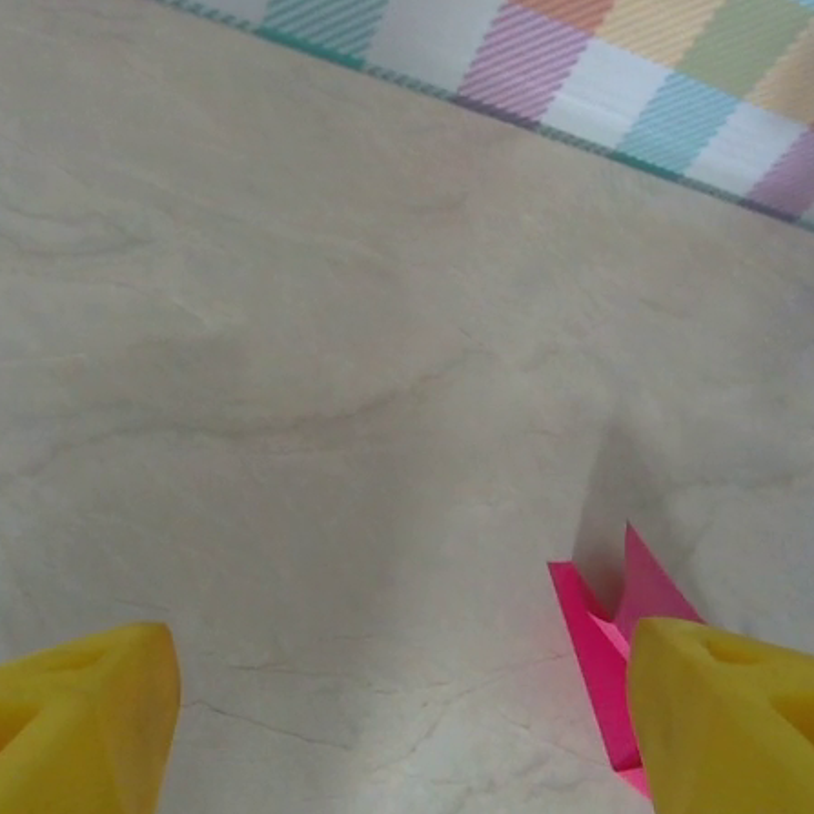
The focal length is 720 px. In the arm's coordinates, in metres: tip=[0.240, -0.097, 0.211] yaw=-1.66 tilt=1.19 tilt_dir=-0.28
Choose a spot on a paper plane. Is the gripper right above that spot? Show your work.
Paper plane: pixel (605, 649)
Spot straight below the gripper: below the picture
Offset right in the picture ≈ 0.196 m
Offset up in the picture ≈ 0.089 m
Picture right, in the arm's axes = (cos(yaw), sin(yaw)) = (cos(-1.66), sin(-1.66)) = (-0.089, -0.996)
Picture up, in the arm's axes = (-sin(yaw), cos(yaw)) = (0.996, -0.089)
Move = offset right × picture right + offset up × picture up = 0.196 × (-0.089, -0.996) + 0.089 × (0.996, -0.089) = (0.071, -0.203) m
Goal = tip + move = (0.240, -0.097) + (0.071, -0.203) = (0.311, -0.300) m
Distance to move = √(0.071² + (-0.203)²) = 0.215 m
Lined up (within 0.02 m)? 0.215 ≥ 0.02, so no
